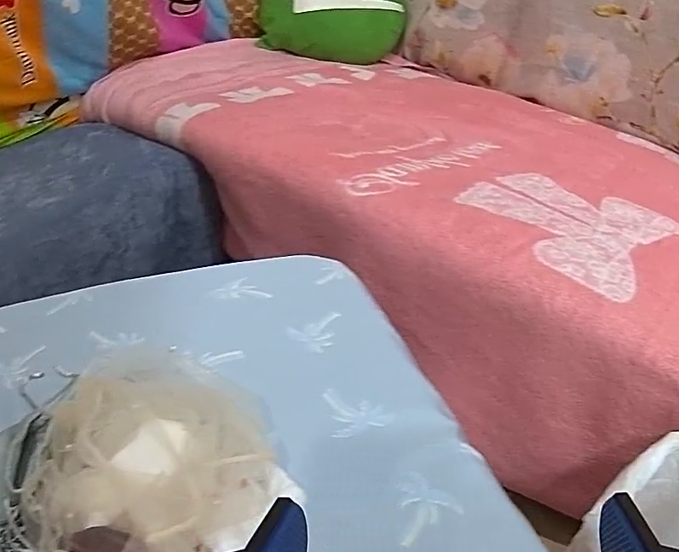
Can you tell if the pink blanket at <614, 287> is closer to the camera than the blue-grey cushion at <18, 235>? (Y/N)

Y

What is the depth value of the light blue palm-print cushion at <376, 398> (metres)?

0.361 m

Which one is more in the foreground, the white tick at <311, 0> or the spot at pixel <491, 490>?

the spot at pixel <491, 490>

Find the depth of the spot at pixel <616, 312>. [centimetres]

39.9 cm

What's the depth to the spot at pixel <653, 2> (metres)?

0.750 m

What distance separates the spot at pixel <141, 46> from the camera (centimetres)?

95.6 cm

